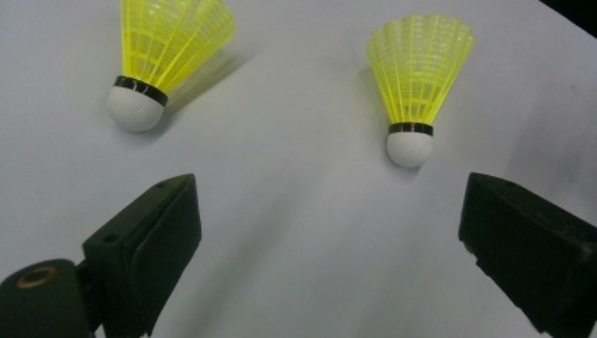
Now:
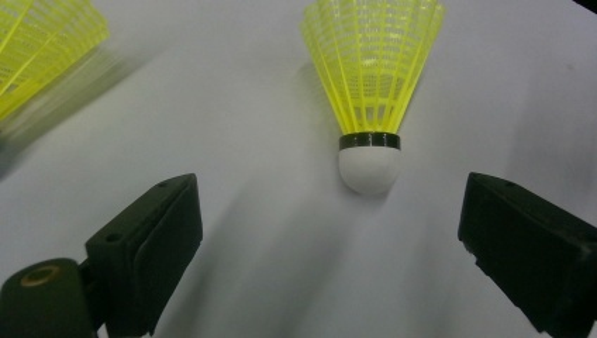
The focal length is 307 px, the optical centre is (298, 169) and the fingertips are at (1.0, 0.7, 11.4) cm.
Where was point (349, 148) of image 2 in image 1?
[396, 132]
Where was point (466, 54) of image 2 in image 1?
[489, 71]
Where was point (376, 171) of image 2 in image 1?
[415, 149]
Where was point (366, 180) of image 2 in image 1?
[407, 156]
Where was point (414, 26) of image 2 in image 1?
[452, 51]
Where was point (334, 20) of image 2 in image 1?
[395, 42]
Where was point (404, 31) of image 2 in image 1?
[444, 54]
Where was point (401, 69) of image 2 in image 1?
[440, 80]
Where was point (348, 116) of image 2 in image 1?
[398, 110]
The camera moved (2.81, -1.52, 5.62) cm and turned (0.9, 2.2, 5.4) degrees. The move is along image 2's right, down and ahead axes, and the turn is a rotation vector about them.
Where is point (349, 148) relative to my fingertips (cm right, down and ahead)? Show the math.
Match in image 1: (396, 132)
Lens distortion: small
Corrected for the turn = (396, 132) rotated by (-0.9, -2.2, -5.4) degrees = (379, 129)
Parallax in x = 379 - 349 = 30 px
Pixels from centre = 379 - 298 = 81 px
Depth = (focal length * move right - pixels from centre * move ahead) / parallax = (307 * 2.81 - 81 * 5.62) / 30 = (862.67 - 455.22) / 30 = 407.45 / 30 = 13.6 cm
Right of the camera = (x - centre x) * depth / focal length = (349 - 298) * 13.6 / 307 = 2.3 cm
Down from the camera = (y - centre y) * depth / focal length = (148 - 169) * 13.6 / 307 = -0.9 cm
Offset = (right, down, depth) - fingertips = (2.3, -0.9, 13.6) - (1.0, 0.7, 11.4) = (1.3, -1.6, 2.2) cm
Between the fingers? no
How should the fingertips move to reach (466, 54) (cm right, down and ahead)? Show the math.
Match in image 1: (489, 71)
Lens distortion: small
Corrected for the turn = (489, 71) rotated by (-0.9, -2.2, -5.4) degrees = (463, 62)
Parallax in y = 62 - 54 = 8 px, too small to triangulate
Depth ≈ 20.0 cm
Right of the camera ≈ 11.1 cm
Down from the camera ≈ -7.6 cm
Offset = (right, down, depth) - fingertips = (11.1, -7.6, 20.0) - (1.0, 0.7, 11.4) = (10.1, -8.3, 8.6) cm
Between the fingers? no
